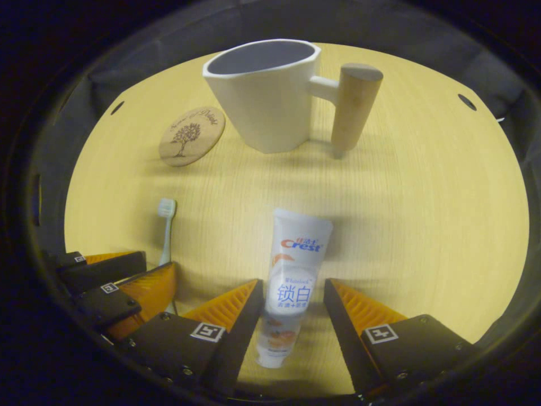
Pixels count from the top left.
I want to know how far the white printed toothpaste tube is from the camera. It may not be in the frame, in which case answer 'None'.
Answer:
around 10.7 cm
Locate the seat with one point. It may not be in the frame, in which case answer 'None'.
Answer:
None
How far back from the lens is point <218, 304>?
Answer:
around 9.6 cm
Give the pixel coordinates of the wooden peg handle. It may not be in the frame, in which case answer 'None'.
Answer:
<354, 109>
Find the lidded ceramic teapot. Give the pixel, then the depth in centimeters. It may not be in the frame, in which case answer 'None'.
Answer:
None
